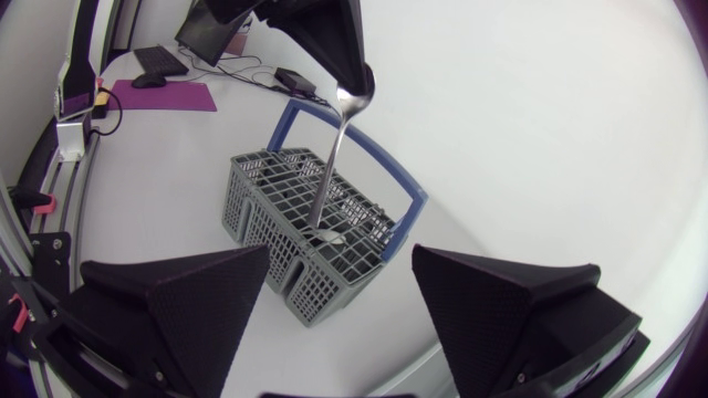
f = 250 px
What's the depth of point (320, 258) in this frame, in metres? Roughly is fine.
0.24m.
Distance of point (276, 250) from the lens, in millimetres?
That's 286mm.
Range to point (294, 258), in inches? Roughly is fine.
About 10in.
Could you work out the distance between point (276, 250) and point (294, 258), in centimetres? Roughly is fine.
Best guess: 4cm.
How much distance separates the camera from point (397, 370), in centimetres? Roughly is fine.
Approximately 27cm.
